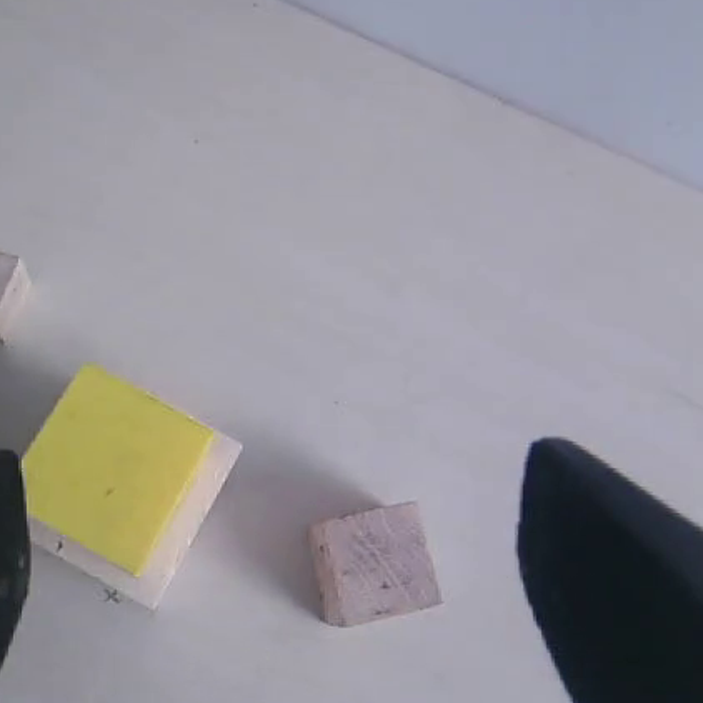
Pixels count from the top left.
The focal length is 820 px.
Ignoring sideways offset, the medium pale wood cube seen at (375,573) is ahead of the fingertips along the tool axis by 8.6 inches.
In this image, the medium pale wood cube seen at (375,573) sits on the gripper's right.
